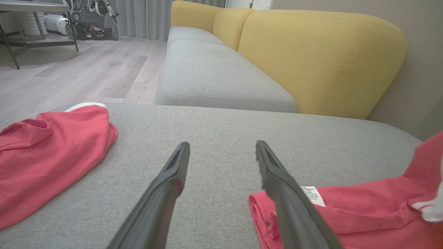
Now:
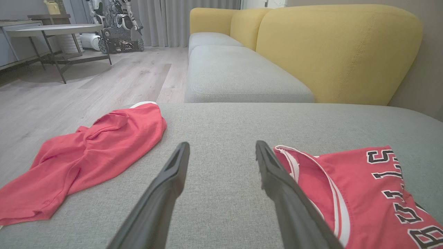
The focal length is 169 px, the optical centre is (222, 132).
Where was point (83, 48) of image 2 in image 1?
[48, 31]
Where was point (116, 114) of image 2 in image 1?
[29, 124]
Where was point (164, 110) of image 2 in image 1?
[120, 113]
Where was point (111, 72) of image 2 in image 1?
[76, 60]
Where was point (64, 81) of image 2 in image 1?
[17, 67]
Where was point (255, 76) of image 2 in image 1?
[236, 78]
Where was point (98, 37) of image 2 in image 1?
[66, 20]
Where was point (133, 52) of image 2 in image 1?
[105, 40]
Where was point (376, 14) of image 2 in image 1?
[365, 24]
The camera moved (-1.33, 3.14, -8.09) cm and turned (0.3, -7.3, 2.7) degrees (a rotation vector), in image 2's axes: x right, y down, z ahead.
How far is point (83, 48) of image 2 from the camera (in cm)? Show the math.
In image 1: (48, 31)
Lens distortion: too large to triangulate
Depth ≈ 280.5 cm
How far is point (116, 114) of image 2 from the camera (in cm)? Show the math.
In image 1: (29, 124)
Lens distortion: too large to triangulate
Depth ≈ 29.2 cm
